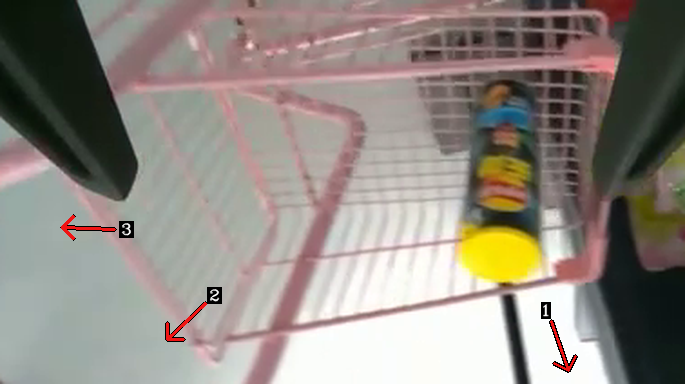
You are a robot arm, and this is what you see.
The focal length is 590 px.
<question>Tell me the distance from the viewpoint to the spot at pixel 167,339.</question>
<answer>Approx. 2.29 m</answer>
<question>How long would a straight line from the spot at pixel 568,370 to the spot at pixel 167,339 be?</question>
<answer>Approx. 1.46 m</answer>
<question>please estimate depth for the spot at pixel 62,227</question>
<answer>Approx. 1.90 m</answer>
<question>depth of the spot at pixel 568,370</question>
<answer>Approx. 2.08 m</answer>
